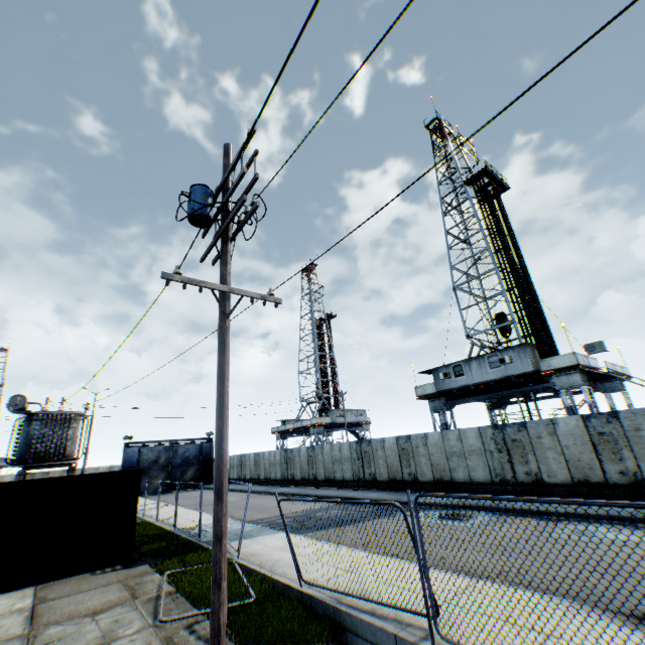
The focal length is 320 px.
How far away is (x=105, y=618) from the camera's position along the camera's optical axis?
721cm

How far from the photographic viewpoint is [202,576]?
916cm

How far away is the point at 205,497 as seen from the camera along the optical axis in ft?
102

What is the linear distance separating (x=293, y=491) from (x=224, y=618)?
24.9 metres

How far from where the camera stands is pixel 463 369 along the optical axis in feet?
76.1

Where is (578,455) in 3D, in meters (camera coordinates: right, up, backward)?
(11.57, -5.98, -14.55)

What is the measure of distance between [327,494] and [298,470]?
27.1 ft

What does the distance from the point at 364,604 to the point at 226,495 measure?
14.2 feet

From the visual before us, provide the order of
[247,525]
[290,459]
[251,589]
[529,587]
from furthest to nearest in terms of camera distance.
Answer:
[290,459] > [247,525] > [251,589] > [529,587]

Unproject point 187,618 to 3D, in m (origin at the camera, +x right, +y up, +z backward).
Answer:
(-2.85, -6.26, -6.83)

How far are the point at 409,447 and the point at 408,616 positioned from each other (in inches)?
644

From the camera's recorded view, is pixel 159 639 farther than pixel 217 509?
Yes

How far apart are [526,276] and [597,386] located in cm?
1013

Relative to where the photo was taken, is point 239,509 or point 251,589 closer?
point 251,589

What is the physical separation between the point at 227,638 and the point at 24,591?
811 centimetres

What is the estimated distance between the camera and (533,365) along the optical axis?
19938 mm

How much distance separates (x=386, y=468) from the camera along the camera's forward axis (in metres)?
22.8

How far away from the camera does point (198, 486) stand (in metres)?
43.2

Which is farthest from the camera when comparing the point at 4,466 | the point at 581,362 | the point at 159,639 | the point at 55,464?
the point at 4,466

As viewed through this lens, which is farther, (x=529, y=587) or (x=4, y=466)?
(x=4, y=466)

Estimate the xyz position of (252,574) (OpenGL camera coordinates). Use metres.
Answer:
(-2.00, -7.20, -9.20)

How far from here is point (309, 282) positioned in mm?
58531

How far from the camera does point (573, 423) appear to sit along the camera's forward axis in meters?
14.9
